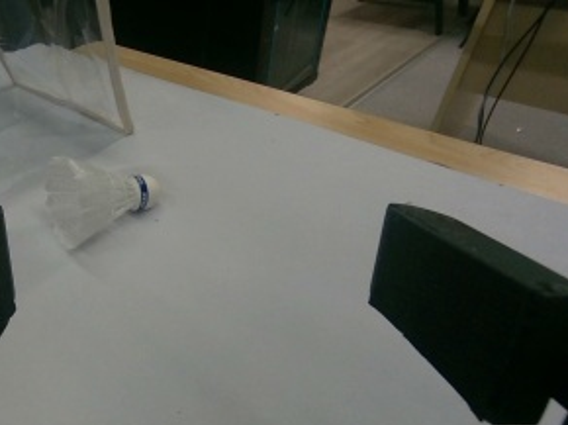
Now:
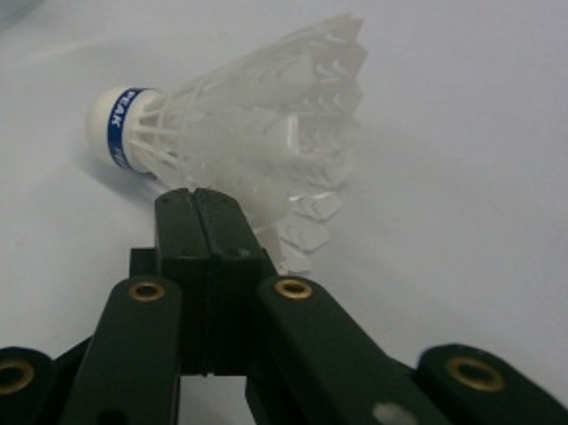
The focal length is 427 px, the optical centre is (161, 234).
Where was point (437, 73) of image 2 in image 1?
[292, 186]
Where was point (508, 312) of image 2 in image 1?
[300, 271]
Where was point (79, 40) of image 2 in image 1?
[123, 164]
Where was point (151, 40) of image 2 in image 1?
[159, 166]
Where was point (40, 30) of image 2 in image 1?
[104, 159]
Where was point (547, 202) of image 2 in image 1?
[327, 235]
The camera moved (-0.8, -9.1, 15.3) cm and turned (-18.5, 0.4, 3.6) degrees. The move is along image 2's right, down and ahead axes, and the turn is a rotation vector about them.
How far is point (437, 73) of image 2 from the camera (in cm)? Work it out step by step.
Same point in image 1: (292, 186)
Lens distortion: small
Corrected for the turn = (292, 186) rotated by (18.5, -0.4, -3.6) degrees = (293, 27)
Parallax in x = 293 - 437 = -144 px
Pixels from centre = 293 - 161 = 132 px
Depth = (focal length * move right - pixels from centre * move ahead) / parallax = (427 * (-0.8) - 132 * 15.3) / (-144) = (-341.6 - 2019.6) / (-144) = -2361.2 / (-144) = 16.4 cm
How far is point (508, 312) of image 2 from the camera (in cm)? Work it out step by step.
Same point in image 1: (300, 271)
Lens distortion: small
Corrected for the turn = (300, 271) rotated by (18.5, -0.4, -3.6) degrees = (298, 122)
Parallax in x = 298 - 508 = -210 px
Pixels from centre = 298 - 161 = 137 px
Depth = (focal length * move right - pixels from centre * move ahead) / parallax = (427 * (-0.8) - 137 * 15.3) / (-210) = (-341.6 - 2096.1) / (-210) = -2437.7 / (-210) = 11.6 cm
